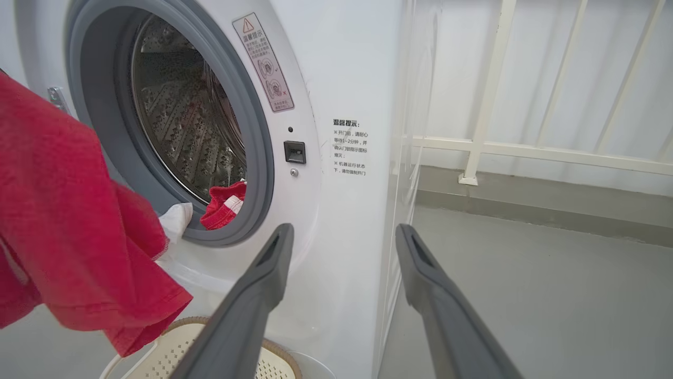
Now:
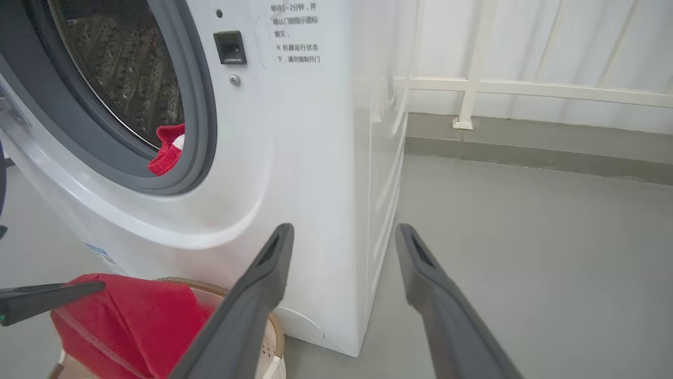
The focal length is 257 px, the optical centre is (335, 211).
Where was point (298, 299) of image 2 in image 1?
[315, 345]
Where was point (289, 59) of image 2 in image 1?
[342, 170]
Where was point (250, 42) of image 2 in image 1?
[312, 152]
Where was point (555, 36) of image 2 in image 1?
[552, 108]
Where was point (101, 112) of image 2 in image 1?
[161, 168]
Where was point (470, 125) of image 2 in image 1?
[475, 181]
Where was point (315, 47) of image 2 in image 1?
[363, 166]
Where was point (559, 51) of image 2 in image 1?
[557, 120]
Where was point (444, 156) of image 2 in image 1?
[451, 208]
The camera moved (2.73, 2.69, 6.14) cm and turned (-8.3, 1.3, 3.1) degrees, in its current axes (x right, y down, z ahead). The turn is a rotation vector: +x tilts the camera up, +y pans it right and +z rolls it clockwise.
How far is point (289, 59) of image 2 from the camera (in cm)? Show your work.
In image 1: (342, 170)
Lens distortion: small
Corrected for the turn = (342, 170) rotated by (8.3, -1.3, -3.1) degrees = (333, 130)
Parallax in y = 130 - 59 = 71 px
Pixels from centre = 130 - 211 = -81 px
Depth = (focal length * move down - pixels from centre * move ahead) / parallax = (257 * 2.69 - (-81) * 6.14) / 71 = (691.33 - (-497.34)) / 71 = 1188.67 / 71 = 16.7 cm
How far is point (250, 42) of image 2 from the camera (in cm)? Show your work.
In image 1: (312, 152)
Lens distortion: small
Corrected for the turn = (312, 152) rotated by (8.3, -1.3, -3.1) degrees = (301, 113)
Parallax in y = 113 - 42 = 71 px
Pixels from centre = 113 - 211 = -98 px
Depth = (focal length * move down - pixels from centre * move ahead) / parallax = (257 * 2.69 - (-98) * 6.14) / 71 = (691.33 - (-601.72)) / 71 = 1293.05 / 71 = 18.2 cm
